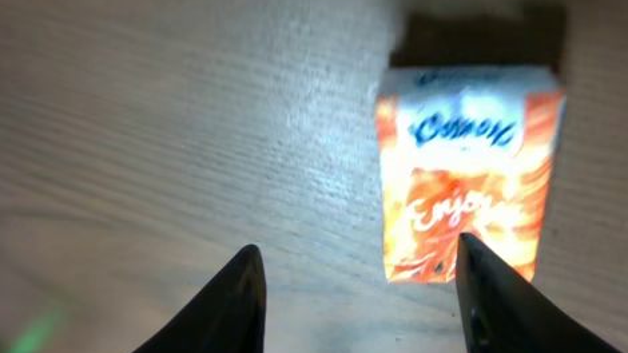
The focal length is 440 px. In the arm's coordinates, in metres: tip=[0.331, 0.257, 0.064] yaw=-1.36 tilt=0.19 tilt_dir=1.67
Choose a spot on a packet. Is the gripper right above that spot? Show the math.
Packet: pixel (466, 118)
Going straight down, the gripper lands at: (374, 177)
Offset right in the picture ≈ 0.026 m
Offset up in the picture ≈ 0.019 m
Picture right, in the arm's axes = (cos(yaw), sin(yaw)) = (cos(-1.36), sin(-1.36)) = (0.209, -0.978)
Picture up, in the arm's axes = (-sin(yaw), cos(yaw)) = (0.978, 0.209)
Move = offset right × picture right + offset up × picture up = 0.026 × (0.209, -0.978) + 0.019 × (0.978, 0.209) = (0.024, -0.021) m
Goal = tip + move = (0.331, 0.257) + (0.024, -0.021) = (0.355, 0.236) m
Length of the move = √(0.024² + (-0.021)²) = 0.032 m
Lined up (within 0.02 m)? 0.032 ≥ 0.02, so no
